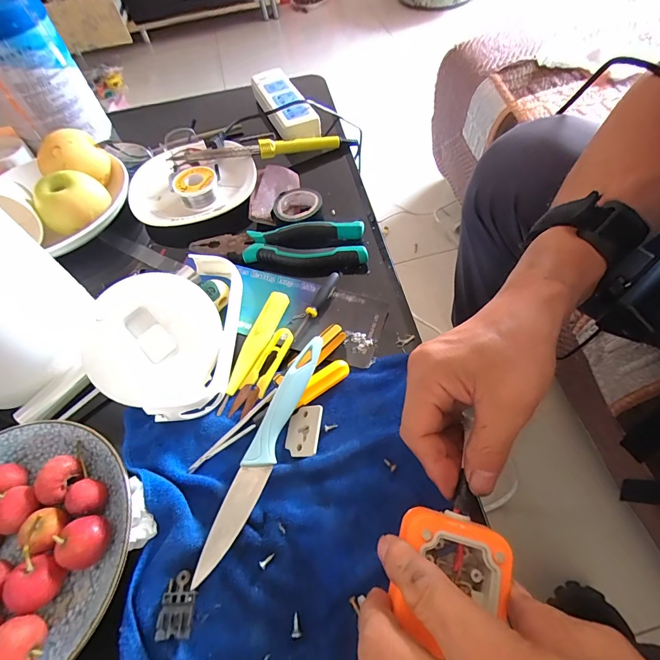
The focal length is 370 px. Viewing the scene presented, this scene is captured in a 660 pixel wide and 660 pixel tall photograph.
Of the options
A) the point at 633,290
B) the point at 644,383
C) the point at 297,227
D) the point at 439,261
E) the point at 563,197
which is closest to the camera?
the point at 633,290

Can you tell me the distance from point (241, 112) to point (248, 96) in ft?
0.10

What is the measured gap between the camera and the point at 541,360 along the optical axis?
21.0cm

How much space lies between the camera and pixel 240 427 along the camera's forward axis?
30.7 cm

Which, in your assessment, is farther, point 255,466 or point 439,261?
point 439,261

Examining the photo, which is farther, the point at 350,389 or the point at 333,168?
the point at 333,168

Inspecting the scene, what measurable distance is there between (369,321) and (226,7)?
1870 mm

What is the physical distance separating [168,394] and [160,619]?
153mm

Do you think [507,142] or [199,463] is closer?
[199,463]

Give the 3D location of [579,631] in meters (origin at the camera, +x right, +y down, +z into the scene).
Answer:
(0.103, 0.124, 0.152)

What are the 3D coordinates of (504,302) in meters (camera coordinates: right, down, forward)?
(0.112, -0.017, 0.237)

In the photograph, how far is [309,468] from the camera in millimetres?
285

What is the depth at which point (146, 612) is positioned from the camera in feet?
0.80

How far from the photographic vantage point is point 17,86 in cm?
45.2

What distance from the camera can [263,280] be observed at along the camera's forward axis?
1.287ft

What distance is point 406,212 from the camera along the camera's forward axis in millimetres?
1029

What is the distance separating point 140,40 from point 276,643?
1772mm

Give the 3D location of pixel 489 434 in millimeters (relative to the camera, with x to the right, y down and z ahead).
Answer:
(94, 62, 217)

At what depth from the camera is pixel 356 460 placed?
285mm

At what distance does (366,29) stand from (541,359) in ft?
8.53

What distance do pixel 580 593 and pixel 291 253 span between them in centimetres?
63.7

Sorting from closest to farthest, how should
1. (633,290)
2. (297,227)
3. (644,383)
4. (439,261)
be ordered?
(633,290) → (297,227) → (644,383) → (439,261)

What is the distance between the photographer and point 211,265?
15.24 inches
